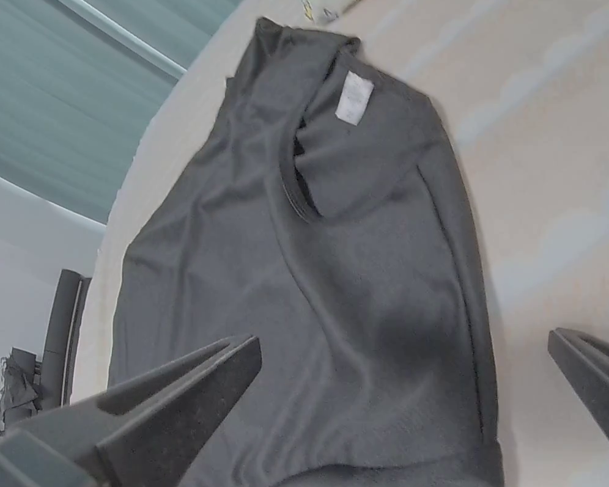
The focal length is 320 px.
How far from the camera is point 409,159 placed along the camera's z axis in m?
0.15

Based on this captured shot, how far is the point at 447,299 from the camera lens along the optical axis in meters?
0.11

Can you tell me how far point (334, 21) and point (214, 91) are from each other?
37.2 cm

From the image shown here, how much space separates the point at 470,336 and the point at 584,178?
2.91 inches

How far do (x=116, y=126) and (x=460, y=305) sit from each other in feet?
7.33

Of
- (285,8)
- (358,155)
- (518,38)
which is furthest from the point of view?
(285,8)

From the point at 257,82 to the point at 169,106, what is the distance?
948 millimetres

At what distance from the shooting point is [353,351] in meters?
0.14

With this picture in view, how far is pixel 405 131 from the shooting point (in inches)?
6.43

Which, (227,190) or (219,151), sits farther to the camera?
(219,151)

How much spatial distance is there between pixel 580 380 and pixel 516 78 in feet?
0.44

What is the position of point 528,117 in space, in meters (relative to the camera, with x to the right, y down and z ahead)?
(0.097, -0.053, 0.108)

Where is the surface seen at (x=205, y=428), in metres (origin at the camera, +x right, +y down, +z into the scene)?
(-0.027, 0.047, 0.080)

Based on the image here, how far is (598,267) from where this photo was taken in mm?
76

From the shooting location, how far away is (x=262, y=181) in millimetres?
267

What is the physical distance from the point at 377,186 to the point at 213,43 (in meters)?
1.14

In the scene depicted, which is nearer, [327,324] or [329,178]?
[327,324]

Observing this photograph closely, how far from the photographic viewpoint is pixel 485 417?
0.313 ft

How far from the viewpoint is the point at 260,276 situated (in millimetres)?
227

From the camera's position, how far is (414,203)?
14.1 centimetres

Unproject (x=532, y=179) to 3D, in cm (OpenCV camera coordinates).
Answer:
(8.9, -2.3, 10.2)

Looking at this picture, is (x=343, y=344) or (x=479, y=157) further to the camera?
(x=343, y=344)

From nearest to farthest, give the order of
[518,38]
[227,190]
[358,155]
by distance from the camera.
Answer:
[518,38], [358,155], [227,190]
